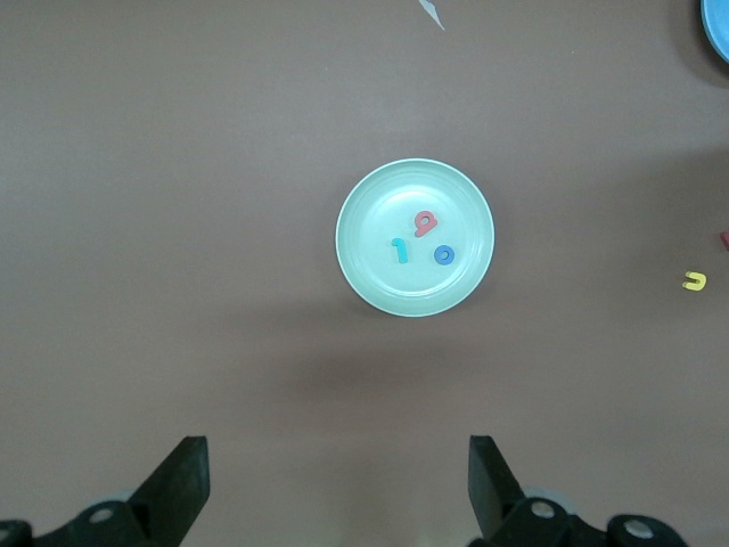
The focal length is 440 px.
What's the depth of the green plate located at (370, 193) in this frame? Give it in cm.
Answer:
55.3 cm
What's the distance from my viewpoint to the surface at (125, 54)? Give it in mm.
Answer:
535 mm
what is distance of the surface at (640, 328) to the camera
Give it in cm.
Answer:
59.5 cm
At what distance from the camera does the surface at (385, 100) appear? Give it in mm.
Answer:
546 mm
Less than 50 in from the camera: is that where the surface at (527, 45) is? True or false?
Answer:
true
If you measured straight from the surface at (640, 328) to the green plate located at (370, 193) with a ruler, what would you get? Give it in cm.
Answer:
40.9 cm
